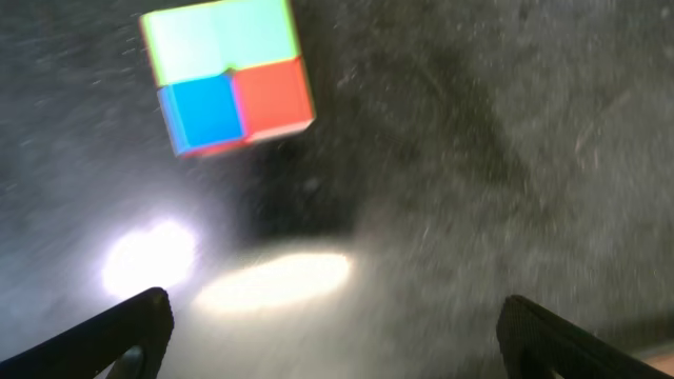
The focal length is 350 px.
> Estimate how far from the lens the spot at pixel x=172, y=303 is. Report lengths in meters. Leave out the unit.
0.173
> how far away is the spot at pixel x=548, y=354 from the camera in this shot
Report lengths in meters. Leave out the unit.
0.074
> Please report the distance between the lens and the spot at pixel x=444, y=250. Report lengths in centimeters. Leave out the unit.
19.6
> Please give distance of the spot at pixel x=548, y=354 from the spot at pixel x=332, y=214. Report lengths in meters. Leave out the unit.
0.121
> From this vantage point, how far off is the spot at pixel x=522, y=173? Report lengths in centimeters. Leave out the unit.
19.9
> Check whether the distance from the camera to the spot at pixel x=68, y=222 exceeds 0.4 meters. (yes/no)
No.
